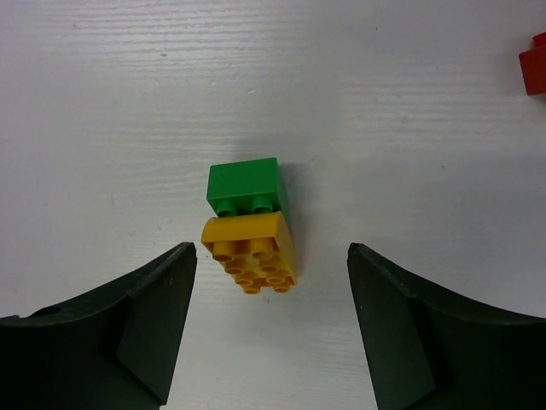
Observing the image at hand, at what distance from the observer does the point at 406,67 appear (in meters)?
0.152

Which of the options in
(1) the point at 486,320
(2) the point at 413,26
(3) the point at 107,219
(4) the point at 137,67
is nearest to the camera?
(1) the point at 486,320

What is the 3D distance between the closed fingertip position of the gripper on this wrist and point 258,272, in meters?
0.015

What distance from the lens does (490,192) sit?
161mm

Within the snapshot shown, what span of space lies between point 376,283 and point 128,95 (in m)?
0.151

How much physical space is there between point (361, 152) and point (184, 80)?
0.311 feet

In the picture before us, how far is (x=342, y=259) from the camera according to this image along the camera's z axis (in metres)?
0.180

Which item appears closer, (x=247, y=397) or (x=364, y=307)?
(x=364, y=307)

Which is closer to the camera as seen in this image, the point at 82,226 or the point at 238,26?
the point at 238,26

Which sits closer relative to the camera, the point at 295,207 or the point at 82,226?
the point at 295,207

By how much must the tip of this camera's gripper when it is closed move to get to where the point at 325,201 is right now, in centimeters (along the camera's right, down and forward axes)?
(2.8, -2.2, 2.4)

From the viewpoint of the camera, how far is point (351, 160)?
6.55 inches

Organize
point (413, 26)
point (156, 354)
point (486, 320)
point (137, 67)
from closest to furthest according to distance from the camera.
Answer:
point (486, 320)
point (156, 354)
point (413, 26)
point (137, 67)

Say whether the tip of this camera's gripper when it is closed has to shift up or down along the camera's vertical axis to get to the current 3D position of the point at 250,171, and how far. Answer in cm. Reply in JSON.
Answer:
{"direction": "up", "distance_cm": 3.5}

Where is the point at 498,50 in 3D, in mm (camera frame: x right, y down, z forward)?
(100, -67, 145)

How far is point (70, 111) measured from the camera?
0.180m

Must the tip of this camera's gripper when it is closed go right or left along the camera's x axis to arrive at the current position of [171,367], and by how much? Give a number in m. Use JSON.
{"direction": "left", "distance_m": 0.035}

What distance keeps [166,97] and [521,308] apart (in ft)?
0.702

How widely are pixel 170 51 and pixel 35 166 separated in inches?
4.13

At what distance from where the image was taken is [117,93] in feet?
0.572

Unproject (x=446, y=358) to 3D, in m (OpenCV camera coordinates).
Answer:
(0.034, 0.030, 0.065)

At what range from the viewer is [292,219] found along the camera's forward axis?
7.02 inches

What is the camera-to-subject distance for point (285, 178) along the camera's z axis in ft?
0.569

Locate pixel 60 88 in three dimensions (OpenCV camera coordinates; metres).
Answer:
(-0.112, -0.062, 0.178)

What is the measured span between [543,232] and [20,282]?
0.303 m

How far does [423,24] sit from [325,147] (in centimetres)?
6.8

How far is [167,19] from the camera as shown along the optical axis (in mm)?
161
